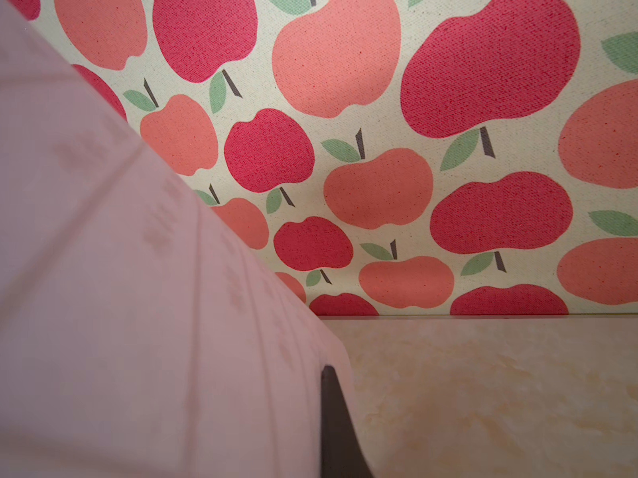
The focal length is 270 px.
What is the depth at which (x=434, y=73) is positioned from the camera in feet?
1.13

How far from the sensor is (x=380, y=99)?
38.0cm

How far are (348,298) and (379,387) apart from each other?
193 mm

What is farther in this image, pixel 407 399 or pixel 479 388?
pixel 407 399

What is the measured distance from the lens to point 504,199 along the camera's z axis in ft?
1.32

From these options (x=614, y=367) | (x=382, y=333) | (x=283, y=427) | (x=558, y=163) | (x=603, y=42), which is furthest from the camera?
(x=382, y=333)

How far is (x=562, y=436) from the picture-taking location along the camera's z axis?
1.155ft

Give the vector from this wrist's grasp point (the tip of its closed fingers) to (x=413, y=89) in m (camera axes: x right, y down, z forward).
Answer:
(0.129, -0.238, 0.264)

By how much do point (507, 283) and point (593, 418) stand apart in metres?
0.19

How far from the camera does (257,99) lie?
1.439 ft

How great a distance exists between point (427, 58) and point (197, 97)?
0.38 m

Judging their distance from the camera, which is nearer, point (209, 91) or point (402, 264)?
point (209, 91)

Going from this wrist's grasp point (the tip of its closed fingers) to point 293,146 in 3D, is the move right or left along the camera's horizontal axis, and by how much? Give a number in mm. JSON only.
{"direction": "left", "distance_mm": 45}

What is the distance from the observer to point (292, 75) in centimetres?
40.0

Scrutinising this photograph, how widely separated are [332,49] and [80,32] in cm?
47.1

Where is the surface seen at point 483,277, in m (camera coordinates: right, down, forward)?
(0.298, 0.065, 0.488)

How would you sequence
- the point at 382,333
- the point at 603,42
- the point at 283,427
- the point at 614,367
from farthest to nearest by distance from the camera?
the point at 382,333, the point at 614,367, the point at 603,42, the point at 283,427

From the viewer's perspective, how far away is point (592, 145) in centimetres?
33.3

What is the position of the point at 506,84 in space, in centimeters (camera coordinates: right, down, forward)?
(23.0, -17.8, 32.5)

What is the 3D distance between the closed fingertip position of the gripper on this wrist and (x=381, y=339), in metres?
0.50

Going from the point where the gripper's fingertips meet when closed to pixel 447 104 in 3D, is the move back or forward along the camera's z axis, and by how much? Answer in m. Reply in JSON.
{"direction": "forward", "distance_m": 0.261}

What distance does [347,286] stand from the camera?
2.027ft

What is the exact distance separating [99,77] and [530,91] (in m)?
0.72

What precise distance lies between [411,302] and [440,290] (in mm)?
68

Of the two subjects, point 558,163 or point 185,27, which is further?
point 185,27

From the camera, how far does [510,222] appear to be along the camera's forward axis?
418mm

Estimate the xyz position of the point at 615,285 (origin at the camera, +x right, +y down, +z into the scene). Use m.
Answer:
(0.458, 0.066, 0.418)
